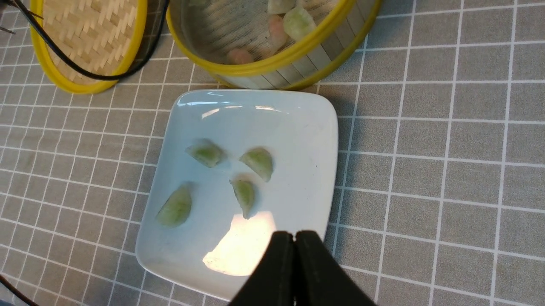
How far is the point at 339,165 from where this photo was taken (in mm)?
410

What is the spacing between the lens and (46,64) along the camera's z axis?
65.1 cm

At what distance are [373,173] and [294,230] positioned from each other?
0.336 feet

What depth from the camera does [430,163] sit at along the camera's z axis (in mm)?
370

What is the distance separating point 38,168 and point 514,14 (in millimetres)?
717

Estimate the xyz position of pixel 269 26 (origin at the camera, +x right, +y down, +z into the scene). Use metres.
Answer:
(-0.013, -0.152, 0.440)

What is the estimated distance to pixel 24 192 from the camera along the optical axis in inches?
26.15

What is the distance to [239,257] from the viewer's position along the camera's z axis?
436mm

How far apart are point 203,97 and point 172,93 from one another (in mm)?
84

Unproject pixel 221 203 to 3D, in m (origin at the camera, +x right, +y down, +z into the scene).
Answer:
(-0.071, 0.052, 0.463)

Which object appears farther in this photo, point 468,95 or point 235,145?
point 235,145

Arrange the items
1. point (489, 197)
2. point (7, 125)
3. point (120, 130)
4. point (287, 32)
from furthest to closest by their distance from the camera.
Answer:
1. point (7, 125)
2. point (120, 130)
3. point (287, 32)
4. point (489, 197)

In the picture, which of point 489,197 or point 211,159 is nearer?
point 489,197

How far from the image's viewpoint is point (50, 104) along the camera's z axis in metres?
0.690

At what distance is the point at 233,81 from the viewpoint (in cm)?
45.3

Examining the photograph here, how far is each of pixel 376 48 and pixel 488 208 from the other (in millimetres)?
199

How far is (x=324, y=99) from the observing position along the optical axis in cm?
40.5

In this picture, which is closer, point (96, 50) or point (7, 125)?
point (96, 50)

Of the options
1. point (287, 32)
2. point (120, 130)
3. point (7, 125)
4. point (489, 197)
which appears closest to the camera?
point (489, 197)

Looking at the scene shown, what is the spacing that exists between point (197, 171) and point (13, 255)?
0.391 m

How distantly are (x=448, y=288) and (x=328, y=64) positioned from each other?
0.823 ft

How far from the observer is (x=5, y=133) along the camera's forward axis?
0.737 metres

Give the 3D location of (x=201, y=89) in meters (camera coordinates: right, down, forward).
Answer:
(-0.101, -0.089, 0.488)
